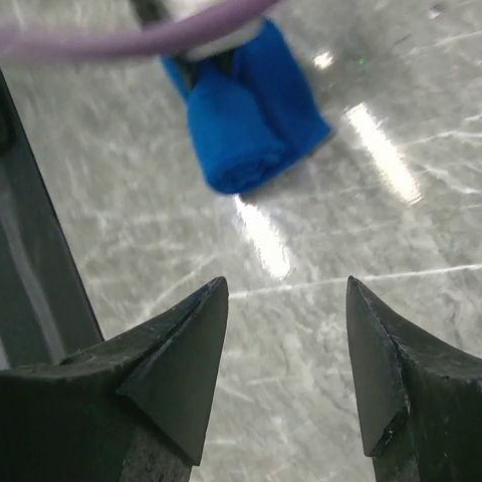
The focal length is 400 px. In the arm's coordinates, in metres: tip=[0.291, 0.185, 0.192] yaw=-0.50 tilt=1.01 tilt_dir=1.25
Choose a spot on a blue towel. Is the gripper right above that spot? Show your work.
Blue towel: pixel (256, 121)
Going straight down, the gripper lands at: (355, 285)
Gap right in the picture ≈ -0.072 m
Gap up in the picture ≈ 0.132 m
Picture right, in the arm's axes = (cos(yaw), sin(yaw)) = (cos(-0.50), sin(-0.50)) = (0.878, -0.479)
Picture up, in the arm's axes = (-sin(yaw), cos(yaw)) = (0.479, 0.878)
Move = gap right × picture right + gap up × picture up = -0.072 × (0.878, -0.479) + 0.132 × (0.479, 0.878) = (0.000, 0.150) m
Target = tip + move = (0.291, 0.185) + (0.000, 0.150) = (0.291, 0.335) m
Length of the move = √(0.000² + 0.150²) = 0.150 m
Lined up (within 0.02 m)? 0.150 ≥ 0.02, so no
